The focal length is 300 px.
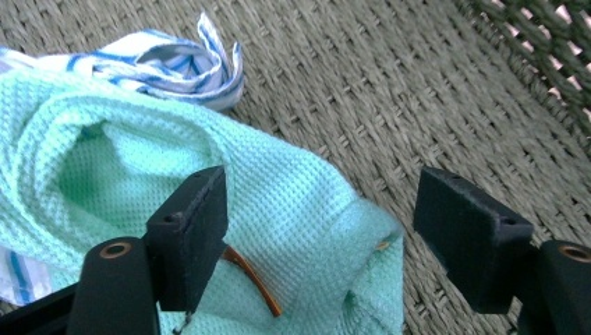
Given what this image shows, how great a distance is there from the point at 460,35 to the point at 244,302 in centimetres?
16.1

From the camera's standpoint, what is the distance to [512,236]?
0.221 feet

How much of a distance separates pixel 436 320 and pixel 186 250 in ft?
0.38

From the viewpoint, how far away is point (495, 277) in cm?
7.0

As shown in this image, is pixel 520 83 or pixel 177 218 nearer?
pixel 177 218

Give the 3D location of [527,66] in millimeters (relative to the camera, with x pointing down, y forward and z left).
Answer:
(-49, 145, -112)

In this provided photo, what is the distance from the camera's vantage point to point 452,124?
145mm

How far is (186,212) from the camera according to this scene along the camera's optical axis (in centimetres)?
7.2

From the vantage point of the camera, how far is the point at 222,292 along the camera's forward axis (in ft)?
0.35

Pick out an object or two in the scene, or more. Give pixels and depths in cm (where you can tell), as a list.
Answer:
- striped cloth (173, 63)
- thin brown strip (254, 278): 11.1 cm
- mint-green cloth (293, 203)

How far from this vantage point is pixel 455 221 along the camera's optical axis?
3.23 inches

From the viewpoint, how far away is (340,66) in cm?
15.3

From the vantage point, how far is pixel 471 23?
0.15m

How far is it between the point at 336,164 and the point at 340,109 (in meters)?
0.03

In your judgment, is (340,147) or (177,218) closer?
(177,218)

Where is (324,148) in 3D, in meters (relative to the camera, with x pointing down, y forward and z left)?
(-0.009, 0.146, -0.014)

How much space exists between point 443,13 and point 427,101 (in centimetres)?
4.9
